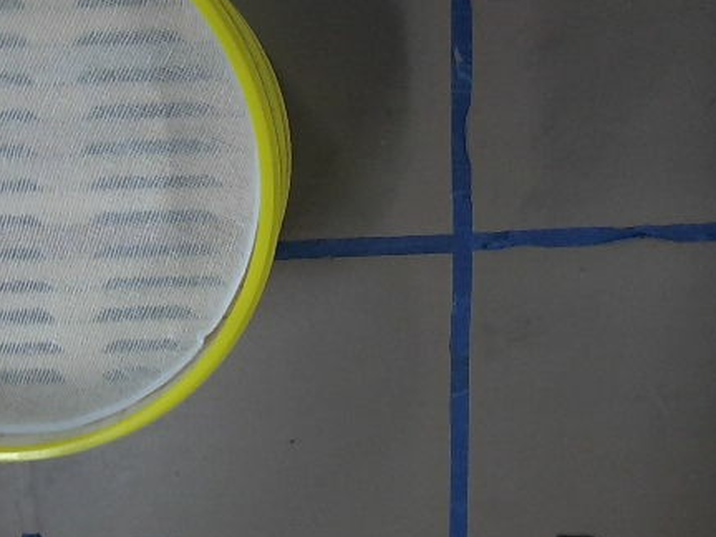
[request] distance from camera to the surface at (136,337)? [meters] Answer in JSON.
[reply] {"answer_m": 0.310}
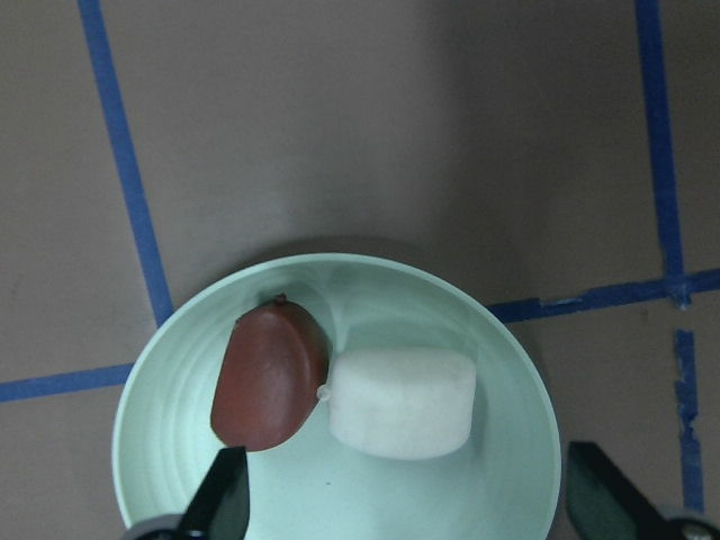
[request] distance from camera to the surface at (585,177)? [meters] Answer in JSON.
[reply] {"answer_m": 0.237}
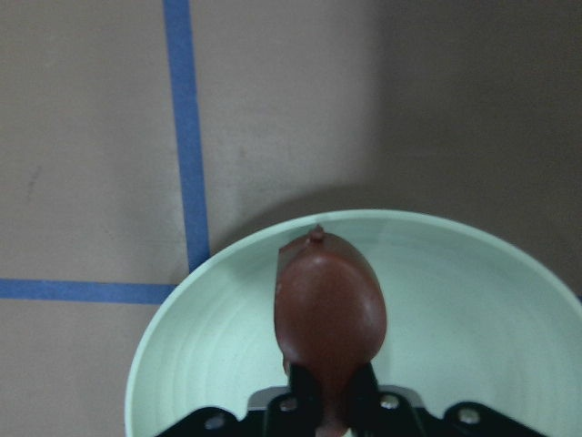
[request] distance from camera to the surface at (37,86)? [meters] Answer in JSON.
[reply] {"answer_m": 0.176}
